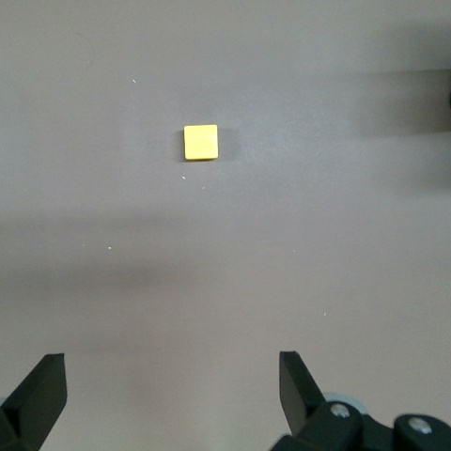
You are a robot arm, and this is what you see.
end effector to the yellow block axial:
403mm
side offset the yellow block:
right by 19mm
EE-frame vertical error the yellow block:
up by 150mm
